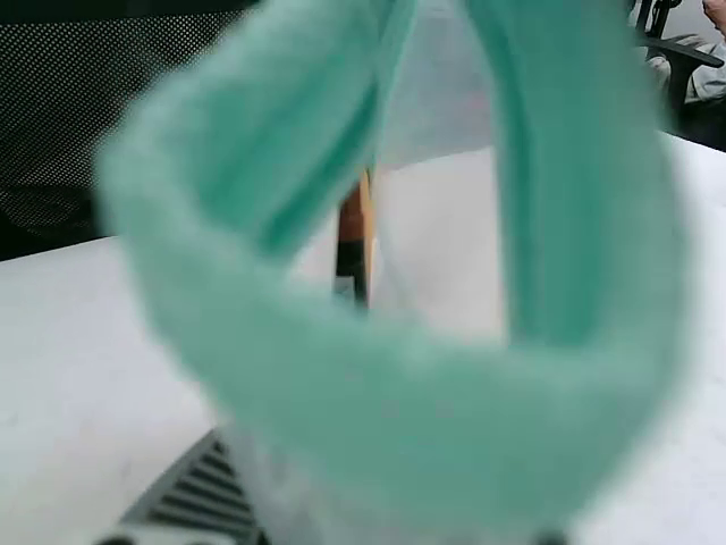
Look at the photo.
Which sits further from the lens, the spot at 649,510 or the spot at 693,380?
spot at 693,380
Need the farther of the spot at 633,526 and the spot at 81,497 from the camera.
spot at 81,497
Find the real distance, not the image one, between the spot at 161,368 and the spot at 135,430. Use centimetres.
4.5
